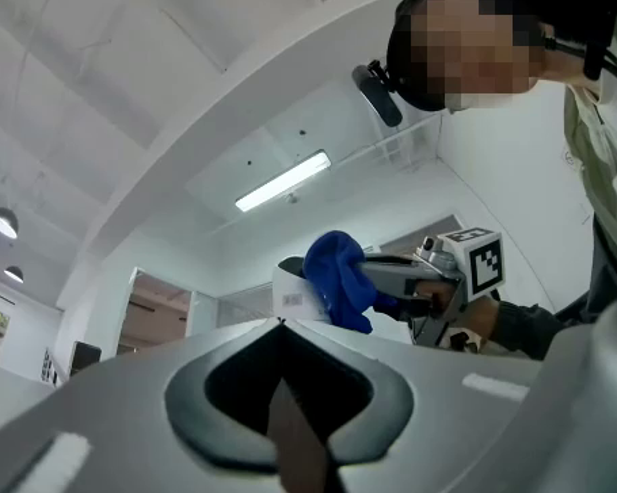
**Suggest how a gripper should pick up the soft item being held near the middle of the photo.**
Pinch a fold gently

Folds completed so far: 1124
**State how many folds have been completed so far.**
So far, 1124 folds have been completed.

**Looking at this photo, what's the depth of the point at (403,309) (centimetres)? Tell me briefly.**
The depth is 26 cm.

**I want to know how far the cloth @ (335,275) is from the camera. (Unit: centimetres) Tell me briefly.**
That's 22 cm.

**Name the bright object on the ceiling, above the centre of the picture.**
A rectangular light fixture

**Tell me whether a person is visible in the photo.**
Yes, a person is visible on the right side.

